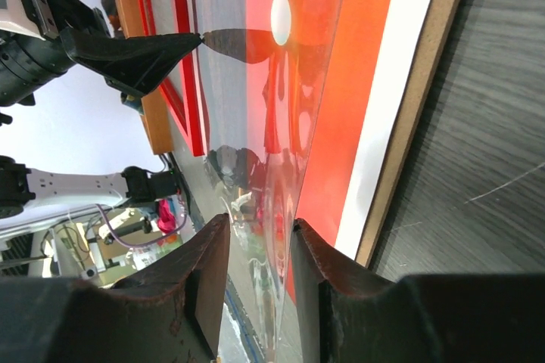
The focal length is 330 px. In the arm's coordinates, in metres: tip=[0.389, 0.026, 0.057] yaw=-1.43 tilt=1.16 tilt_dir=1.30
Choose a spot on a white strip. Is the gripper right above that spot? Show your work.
White strip: pixel (406, 26)
Where the gripper would land: (343, 201)
Gap right in the image ≈ 0.025 m
Gap up in the image ≈ 0.081 m
Image right, in the arm's axes = (cos(yaw), sin(yaw)) = (cos(-1.43), sin(-1.43)) = (0.140, -0.990)
Image up, in the arm's axes = (-sin(yaw), cos(yaw)) = (0.990, 0.140)
Move = gap right × image right + gap up × image up = 0.025 × (0.140, -0.990) + 0.081 × (0.990, 0.140) = (0.084, -0.013) m
Goal = tip + move = (0.389, 0.026) + (0.084, -0.013) = (0.473, 0.013) m
Length of the move = √(0.084² + (-0.013)²) = 0.085 m
Lined up (within 0.02 m)? 0.085 ≥ 0.02, so no
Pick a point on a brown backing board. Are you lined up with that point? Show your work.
Brown backing board: pixel (424, 69)
Where the gripper would land: (343, 201)
Gap right in the image ≈ 0.034 m
Gap up in the image ≈ 0.070 m
Image right, in the arm's axes = (cos(yaw), sin(yaw)) = (cos(-1.43), sin(-1.43)) = (0.140, -0.990)
Image up, in the arm's axes = (-sin(yaw), cos(yaw)) = (0.990, 0.140)
Move = gap right × image right + gap up × image up = 0.034 × (0.140, -0.990) + 0.070 × (0.990, 0.140) = (0.074, -0.024) m
Goal = tip + move = (0.389, 0.026) + (0.074, -0.024) = (0.463, 0.002) m
Length of the move = √(0.074² + (-0.024)²) = 0.078 m
Lined up (within 0.02 m)? 0.078 ≥ 0.02, so no
